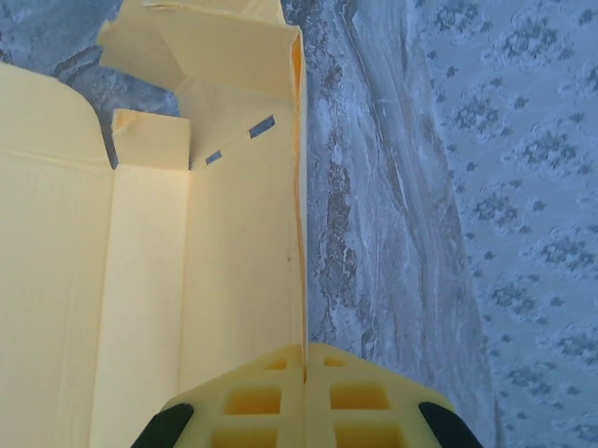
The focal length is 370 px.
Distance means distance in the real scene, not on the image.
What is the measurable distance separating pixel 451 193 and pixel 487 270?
11.7cm

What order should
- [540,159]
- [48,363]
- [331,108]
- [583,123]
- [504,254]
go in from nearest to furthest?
1. [48,363]
2. [331,108]
3. [583,123]
4. [540,159]
5. [504,254]

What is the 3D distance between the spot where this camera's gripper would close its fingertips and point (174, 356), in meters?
0.119

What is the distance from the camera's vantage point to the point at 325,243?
0.962 feet

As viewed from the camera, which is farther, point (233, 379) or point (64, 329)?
point (64, 329)

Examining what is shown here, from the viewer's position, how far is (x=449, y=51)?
16.79 inches

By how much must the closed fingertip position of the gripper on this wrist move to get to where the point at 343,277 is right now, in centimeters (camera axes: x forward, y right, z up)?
(21.0, 3.5, -0.9)

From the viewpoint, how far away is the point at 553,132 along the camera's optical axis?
378mm

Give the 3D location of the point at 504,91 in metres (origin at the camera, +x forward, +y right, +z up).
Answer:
(0.399, 0.225, 0.146)

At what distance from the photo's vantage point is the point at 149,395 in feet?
0.583

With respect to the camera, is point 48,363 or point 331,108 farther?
point 331,108

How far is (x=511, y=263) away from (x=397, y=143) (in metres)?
0.220

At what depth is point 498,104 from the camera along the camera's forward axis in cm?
40.7

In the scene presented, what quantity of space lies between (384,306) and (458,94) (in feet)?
0.901

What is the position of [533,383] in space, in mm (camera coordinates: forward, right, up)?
(467, 302, -206)

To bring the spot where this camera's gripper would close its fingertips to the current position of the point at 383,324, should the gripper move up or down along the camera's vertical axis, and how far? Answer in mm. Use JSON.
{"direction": "down", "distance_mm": 56}

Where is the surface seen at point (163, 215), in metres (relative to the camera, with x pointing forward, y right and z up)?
(0.193, -0.073, 0.005)

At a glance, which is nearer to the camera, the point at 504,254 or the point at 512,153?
the point at 512,153

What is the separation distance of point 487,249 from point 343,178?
0.260 metres

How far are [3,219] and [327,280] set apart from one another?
20.8cm

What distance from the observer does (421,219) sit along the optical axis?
391 millimetres

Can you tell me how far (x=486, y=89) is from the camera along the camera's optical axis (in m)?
0.411

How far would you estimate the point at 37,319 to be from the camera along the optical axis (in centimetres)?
15.7

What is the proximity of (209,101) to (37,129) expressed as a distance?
79 mm

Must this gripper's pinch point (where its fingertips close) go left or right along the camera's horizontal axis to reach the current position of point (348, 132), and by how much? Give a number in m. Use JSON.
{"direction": "right", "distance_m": 0.042}

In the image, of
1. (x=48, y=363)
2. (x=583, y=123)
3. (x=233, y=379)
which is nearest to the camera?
(x=233, y=379)

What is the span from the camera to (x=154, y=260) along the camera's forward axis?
0.189m
